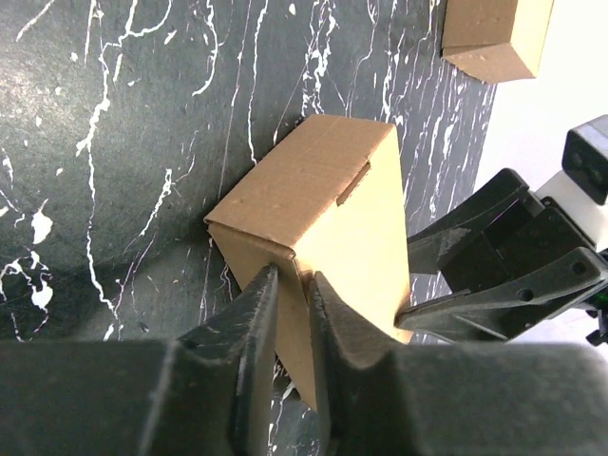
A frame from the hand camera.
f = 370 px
I'm trying to figure out if the brown box seen at 493,38 or the paper box seen at 323,190 is closer to the camera. Which? Answer: paper box
So how far away from us is the point at 36,161 in this picture, in meters? No need to be exact. Just the number. Answer: 0.11
Judging from the image, how far is the brown box seen at 493,38 from the paper box seen at 323,190, in meters? No need to be exact. Just the number. Answer: 0.29
Estimate how far the point at 453,274 lies from the point at 570,140 in the physical scene. [meters] No need to be exact. Just the number. Answer: 0.13
checking depth order, the point at 453,274 or the point at 563,432 nearer the camera? Answer: point at 563,432
Distance of the point at 103,215 from camera < 0.23 m? Answer: Yes
camera to the point at 570,140 distance pls
[meters] No need to be exact. Just the number. Answer: 0.23
